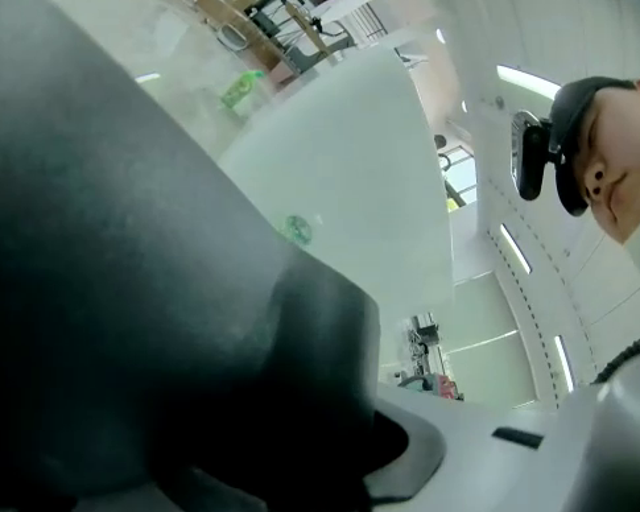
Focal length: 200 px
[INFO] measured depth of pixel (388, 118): 42.9 cm
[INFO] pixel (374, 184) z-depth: 56.5 cm
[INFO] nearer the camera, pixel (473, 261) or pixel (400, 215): pixel (400, 215)
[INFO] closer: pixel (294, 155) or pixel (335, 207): pixel (294, 155)
